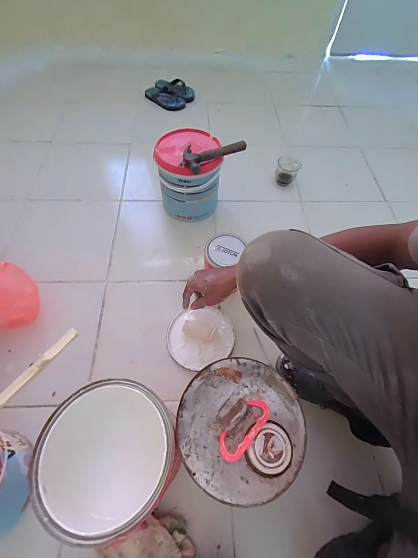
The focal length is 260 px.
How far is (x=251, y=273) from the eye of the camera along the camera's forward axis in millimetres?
308

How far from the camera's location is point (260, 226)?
92.5 cm

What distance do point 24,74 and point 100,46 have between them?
1.796ft

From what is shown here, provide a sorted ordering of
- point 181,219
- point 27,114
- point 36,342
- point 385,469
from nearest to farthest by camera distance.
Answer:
1. point 385,469
2. point 36,342
3. point 181,219
4. point 27,114

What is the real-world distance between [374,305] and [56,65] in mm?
1722

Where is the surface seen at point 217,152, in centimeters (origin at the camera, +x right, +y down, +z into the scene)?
(2.1, -31.5, 65.4)

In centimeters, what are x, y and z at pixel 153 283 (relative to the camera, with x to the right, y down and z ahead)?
(-15.1, 1.2, 71.4)

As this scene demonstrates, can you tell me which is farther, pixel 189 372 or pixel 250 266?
pixel 189 372

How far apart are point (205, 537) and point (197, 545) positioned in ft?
0.06

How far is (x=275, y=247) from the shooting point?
11.48 inches

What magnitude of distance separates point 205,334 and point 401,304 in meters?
0.40

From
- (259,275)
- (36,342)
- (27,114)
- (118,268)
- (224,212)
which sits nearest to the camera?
(259,275)

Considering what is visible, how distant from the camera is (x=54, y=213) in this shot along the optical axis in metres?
0.88

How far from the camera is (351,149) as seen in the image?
111.6cm

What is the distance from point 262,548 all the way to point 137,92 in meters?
1.60

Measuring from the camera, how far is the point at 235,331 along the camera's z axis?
2.117 feet

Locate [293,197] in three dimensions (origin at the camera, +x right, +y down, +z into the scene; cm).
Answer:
(35.0, -33.8, 109.0)

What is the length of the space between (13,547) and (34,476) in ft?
0.92

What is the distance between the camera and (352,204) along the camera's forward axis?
89.4 cm

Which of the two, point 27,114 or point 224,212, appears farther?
point 27,114

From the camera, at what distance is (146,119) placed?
1328 millimetres

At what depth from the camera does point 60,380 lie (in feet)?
1.95

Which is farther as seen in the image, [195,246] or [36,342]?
[195,246]
